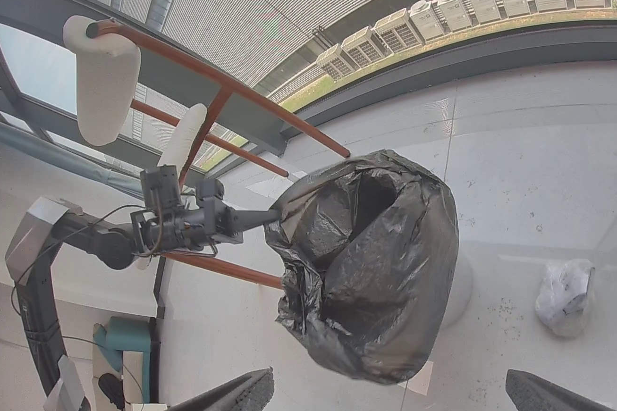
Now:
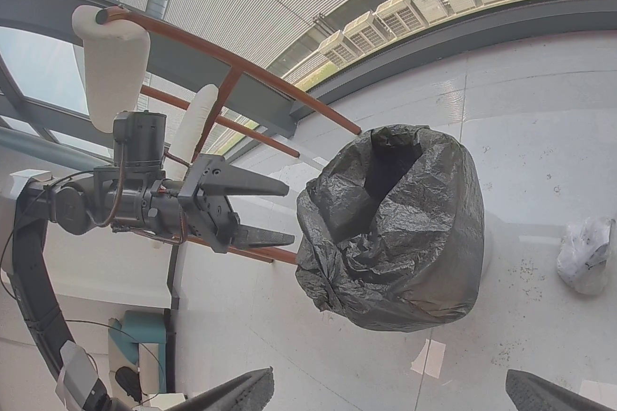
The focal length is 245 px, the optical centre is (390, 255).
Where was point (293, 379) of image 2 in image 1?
[276, 400]
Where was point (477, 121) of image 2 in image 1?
[464, 153]
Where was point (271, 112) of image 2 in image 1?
[261, 129]
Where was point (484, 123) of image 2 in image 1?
[470, 156]
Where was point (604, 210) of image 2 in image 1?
[585, 250]
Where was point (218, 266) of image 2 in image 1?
[205, 279]
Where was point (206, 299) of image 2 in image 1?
[191, 312]
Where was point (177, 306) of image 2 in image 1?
[162, 316]
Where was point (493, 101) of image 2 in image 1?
[480, 133]
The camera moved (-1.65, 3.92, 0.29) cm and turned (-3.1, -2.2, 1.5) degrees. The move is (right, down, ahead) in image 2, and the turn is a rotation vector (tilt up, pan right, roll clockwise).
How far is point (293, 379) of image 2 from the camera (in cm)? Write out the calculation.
Match in image 1: (276, 400)
Lens distortion: too large to triangulate
Depth by eye ≈ 70.7 cm
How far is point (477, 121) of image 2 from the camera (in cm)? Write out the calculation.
Match in image 1: (464, 153)
Lens distortion: too large to triangulate
Depth by eye ≈ 46.9 cm
